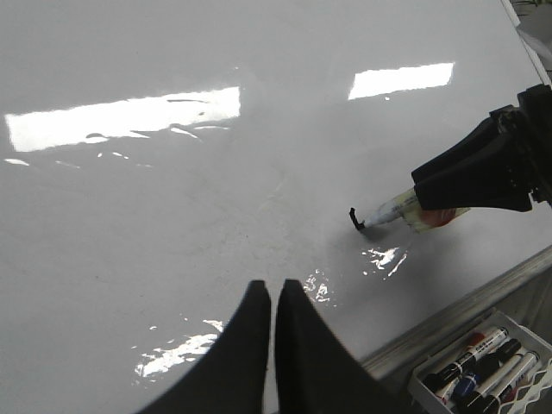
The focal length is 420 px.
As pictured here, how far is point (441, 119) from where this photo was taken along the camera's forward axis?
1.463ft

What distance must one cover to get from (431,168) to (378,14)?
20.7cm

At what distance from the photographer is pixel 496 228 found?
0.442m

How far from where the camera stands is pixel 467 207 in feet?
0.992

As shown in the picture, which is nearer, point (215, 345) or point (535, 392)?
point (215, 345)

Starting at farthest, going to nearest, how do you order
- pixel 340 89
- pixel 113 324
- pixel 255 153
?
pixel 340 89, pixel 255 153, pixel 113 324

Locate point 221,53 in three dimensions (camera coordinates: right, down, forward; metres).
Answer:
(-0.043, -0.106, 0.332)

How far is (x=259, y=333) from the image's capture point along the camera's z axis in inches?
3.30

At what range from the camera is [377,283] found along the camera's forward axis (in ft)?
1.111

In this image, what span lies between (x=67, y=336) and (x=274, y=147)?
0.608 feet

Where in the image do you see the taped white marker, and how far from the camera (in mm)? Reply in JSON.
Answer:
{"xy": [398, 210], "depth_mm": 332}

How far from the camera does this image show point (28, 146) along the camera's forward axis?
0.798ft

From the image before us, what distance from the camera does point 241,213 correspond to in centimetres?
29.6

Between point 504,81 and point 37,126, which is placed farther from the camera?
point 504,81

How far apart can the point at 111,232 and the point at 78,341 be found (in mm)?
61

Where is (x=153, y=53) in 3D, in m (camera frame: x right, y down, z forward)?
(-0.087, -0.096, 0.301)

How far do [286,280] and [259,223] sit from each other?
0.048 m

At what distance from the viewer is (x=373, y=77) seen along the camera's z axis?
1.358 ft
